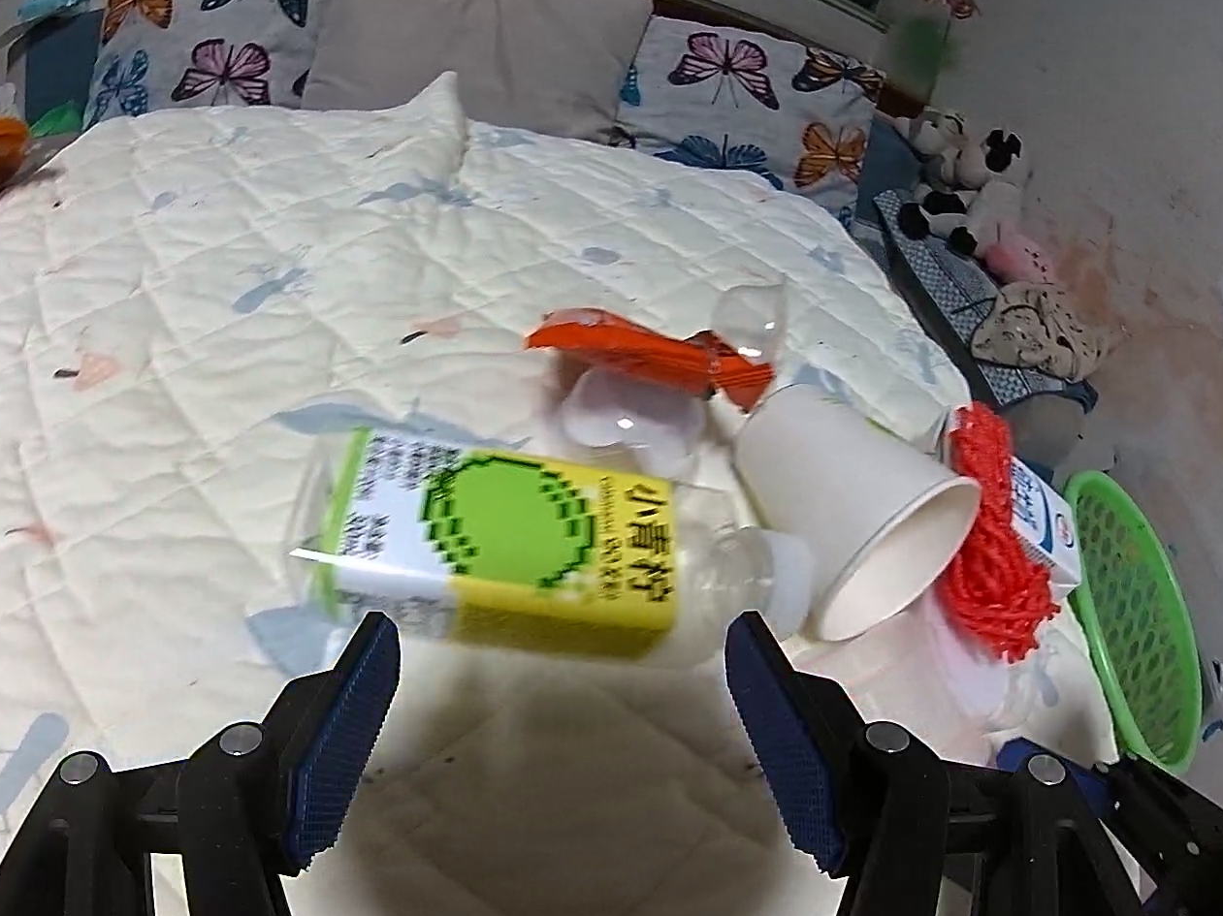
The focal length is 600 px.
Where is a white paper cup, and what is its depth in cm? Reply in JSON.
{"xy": [880, 512], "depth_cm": 16.9}
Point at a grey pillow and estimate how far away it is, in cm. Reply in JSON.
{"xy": [540, 52], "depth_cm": 86.7}
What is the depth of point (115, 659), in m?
0.149
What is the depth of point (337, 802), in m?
0.076
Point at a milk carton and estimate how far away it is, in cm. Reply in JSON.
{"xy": [1042, 516], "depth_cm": 23.4}
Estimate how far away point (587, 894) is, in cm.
14.1
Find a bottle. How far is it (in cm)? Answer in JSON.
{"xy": [492, 547], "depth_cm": 15.9}
